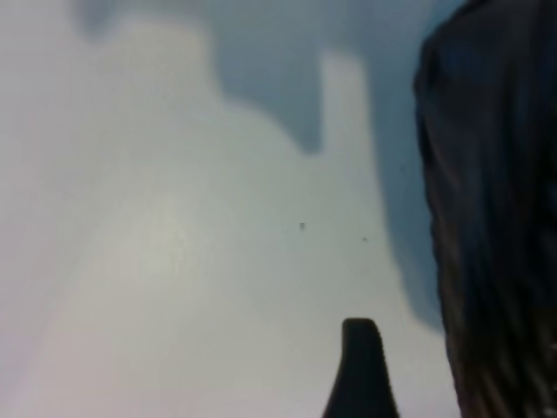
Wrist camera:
> Can you tell how far pixel <1, 320> is from the camera? Round it.
Around 19 cm
